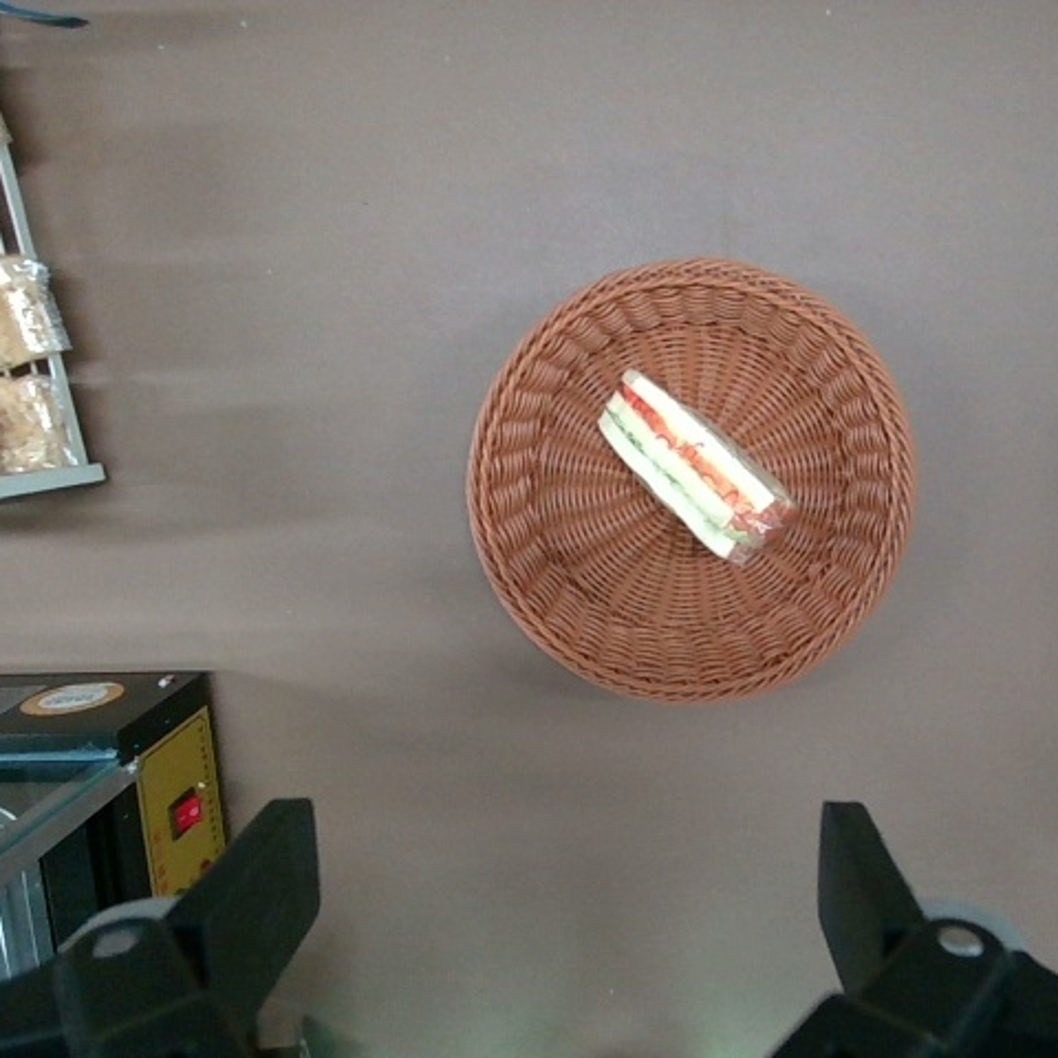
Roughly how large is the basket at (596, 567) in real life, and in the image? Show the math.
Actual size ~ 29.2 cm
Opposite edges: (533, 639), (850, 323)
Apparent size = sqrt((850 - 533)**2 + (639 - 323)**2) = 448 px
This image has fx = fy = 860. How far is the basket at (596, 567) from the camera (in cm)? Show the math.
Depth = focal length * actual size / apparent size = 860 * 29.2 / 448 = 56.1 cm
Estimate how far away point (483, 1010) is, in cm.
69.8
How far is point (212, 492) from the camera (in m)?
0.617
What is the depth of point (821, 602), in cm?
59.3
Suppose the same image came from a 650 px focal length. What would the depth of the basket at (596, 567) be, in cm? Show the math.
Depth = focal length * actual size / apparent size = 650 * 29.2 / 448 = 42.4 cm
